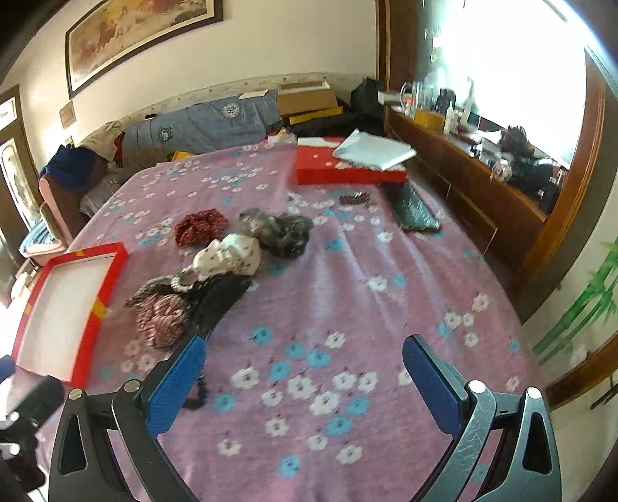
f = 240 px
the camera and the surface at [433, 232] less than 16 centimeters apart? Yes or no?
no
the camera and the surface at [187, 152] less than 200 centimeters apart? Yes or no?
yes
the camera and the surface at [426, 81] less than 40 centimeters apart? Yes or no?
no
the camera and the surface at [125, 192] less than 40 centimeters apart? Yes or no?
no
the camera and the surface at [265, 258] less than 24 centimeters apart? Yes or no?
no
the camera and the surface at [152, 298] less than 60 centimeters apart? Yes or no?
yes
